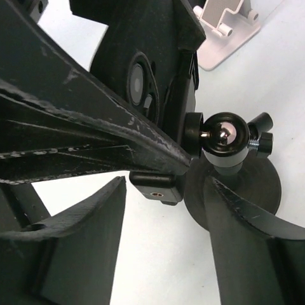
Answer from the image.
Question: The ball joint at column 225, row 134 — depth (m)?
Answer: 0.134 metres

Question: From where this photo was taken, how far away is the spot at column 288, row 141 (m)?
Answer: 0.295 metres

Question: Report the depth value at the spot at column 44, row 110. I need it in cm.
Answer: 6.2 centimetres

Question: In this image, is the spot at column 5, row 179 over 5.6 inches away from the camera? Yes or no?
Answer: no

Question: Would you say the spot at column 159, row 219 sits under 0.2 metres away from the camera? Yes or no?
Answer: no

